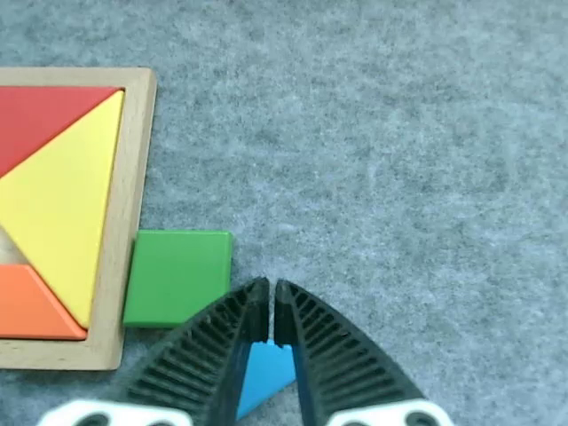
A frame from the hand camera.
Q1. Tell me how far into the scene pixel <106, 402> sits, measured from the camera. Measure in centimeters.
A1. Approximately 8cm.

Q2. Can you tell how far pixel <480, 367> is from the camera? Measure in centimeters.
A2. Approximately 14cm.

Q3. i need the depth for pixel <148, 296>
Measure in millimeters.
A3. Approximately 142mm.

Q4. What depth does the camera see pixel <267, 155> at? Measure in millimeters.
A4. Approximately 168mm.

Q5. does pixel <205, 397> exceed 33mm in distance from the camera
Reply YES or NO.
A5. YES.

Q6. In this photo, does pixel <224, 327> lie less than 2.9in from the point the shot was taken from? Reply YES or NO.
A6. NO.

